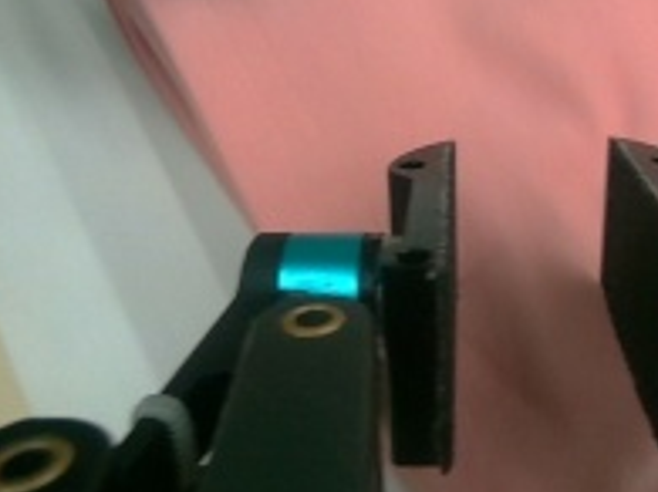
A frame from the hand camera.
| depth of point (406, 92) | 13.9 centimetres. |
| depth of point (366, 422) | 5.7 centimetres. |
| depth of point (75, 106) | 17.5 centimetres. |
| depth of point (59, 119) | 17.3 centimetres. |
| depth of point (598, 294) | 10.4 centimetres. |
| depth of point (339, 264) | 7.8 centimetres. |
